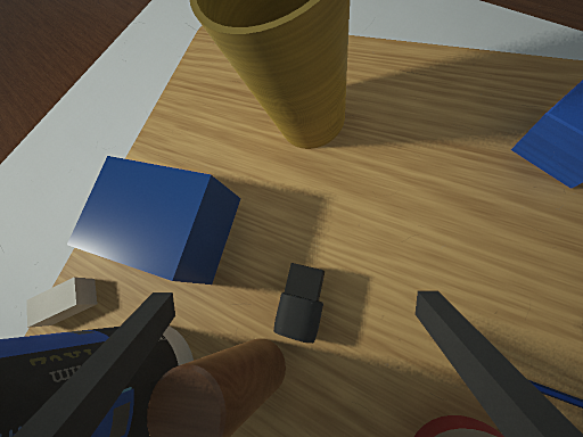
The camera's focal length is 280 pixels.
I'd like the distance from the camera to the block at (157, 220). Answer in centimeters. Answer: 15.9 centimeters.
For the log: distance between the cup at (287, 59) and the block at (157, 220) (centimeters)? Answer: Somewhere around 11.0 centimeters.
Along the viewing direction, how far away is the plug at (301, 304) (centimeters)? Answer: Around 14.7 centimeters.
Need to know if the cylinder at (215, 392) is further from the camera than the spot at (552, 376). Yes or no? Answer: no
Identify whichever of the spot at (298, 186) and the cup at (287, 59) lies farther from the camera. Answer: My answer is the spot at (298, 186).
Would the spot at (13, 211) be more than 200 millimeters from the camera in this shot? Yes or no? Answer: yes
